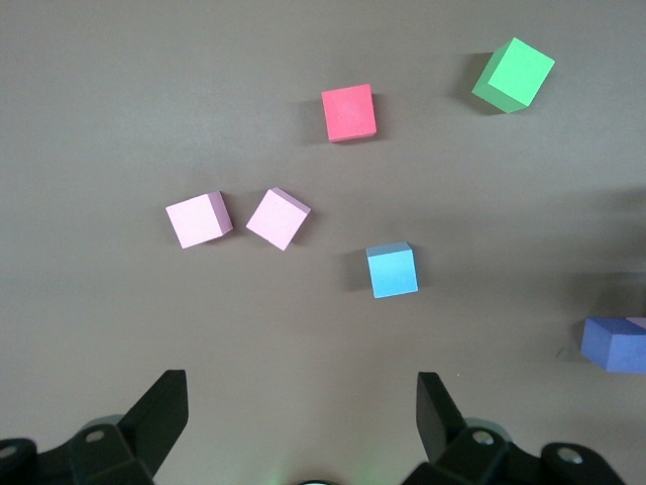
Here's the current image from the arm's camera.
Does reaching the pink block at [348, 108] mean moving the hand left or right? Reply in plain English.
Right!
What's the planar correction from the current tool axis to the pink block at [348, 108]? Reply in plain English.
In the tool frame, pointing the fingers straight at the pink block at [348, 108] calls for a shift of 38mm to the right and 207mm up.
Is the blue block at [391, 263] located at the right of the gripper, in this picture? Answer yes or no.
yes
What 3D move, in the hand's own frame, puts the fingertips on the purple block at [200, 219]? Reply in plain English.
Move 159mm to the left, 67mm up and 366mm forward.
